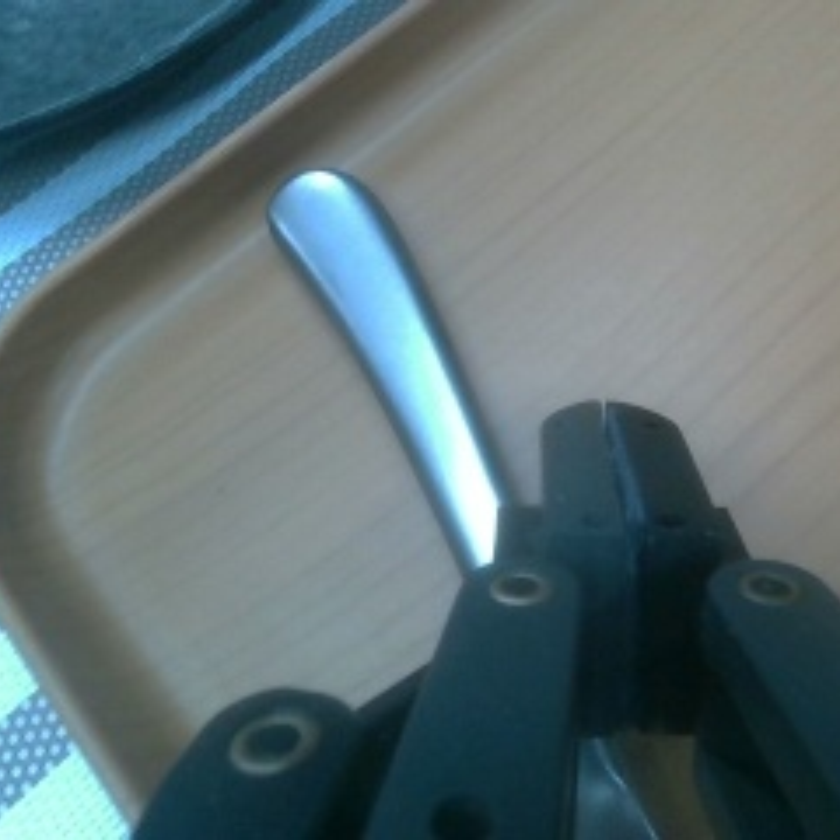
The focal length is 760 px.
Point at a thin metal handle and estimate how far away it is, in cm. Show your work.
Location: (341, 239)
Opposite edges: (373, 381), (446, 339)
Apparent size = √((446 - 373)² + (381 - 339)²) = 84 px
Physical size ≈ 1.3 cm
Depth = focal length · physical size / apparent size = 760 · 1.3 / 84 = 11.8 cm
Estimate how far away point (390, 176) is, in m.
0.133
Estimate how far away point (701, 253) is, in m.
0.126
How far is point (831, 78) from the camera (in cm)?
13.5
